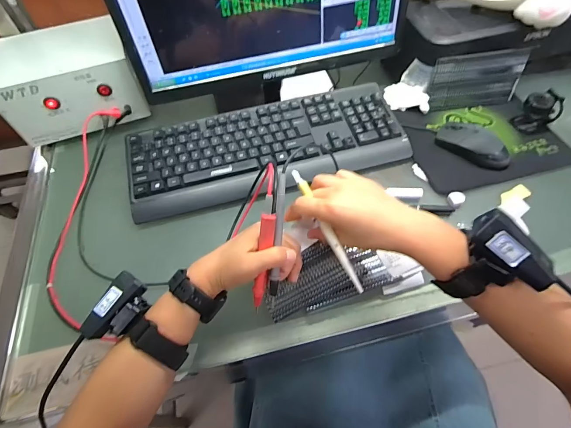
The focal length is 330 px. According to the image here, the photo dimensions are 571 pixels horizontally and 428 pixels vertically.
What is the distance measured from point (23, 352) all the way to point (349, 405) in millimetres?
474

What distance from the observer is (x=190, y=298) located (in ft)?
1.135

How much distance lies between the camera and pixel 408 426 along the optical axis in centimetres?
51.9

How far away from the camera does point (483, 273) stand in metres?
0.290

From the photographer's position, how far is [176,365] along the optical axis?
339mm

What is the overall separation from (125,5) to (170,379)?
18.43 inches

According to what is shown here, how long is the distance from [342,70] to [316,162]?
0.263 meters

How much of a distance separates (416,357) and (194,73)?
598mm

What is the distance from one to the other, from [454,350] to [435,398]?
9.8 centimetres

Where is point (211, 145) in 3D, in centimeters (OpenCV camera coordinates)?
(-11.6, -10.7, 52.1)

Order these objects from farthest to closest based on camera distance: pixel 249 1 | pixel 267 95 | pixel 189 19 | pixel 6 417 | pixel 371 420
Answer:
1. pixel 189 19
2. pixel 267 95
3. pixel 371 420
4. pixel 249 1
5. pixel 6 417

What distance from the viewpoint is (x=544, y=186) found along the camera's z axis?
51.7cm

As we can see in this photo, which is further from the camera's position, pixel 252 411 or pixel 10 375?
pixel 252 411

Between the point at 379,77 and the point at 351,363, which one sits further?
the point at 379,77

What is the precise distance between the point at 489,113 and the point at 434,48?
0.540 feet

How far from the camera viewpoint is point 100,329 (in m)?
0.332

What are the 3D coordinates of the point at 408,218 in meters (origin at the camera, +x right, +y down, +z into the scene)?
(0.119, 0.004, 0.319)

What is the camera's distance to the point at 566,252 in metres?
0.466

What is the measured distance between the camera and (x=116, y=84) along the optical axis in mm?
545

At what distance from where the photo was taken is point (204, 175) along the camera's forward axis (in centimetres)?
49.8

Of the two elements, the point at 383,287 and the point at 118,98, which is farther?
the point at 118,98

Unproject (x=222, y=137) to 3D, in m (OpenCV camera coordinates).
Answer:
(-0.100, -0.122, 0.528)

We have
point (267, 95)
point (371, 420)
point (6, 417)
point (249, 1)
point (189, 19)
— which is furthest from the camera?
point (189, 19)
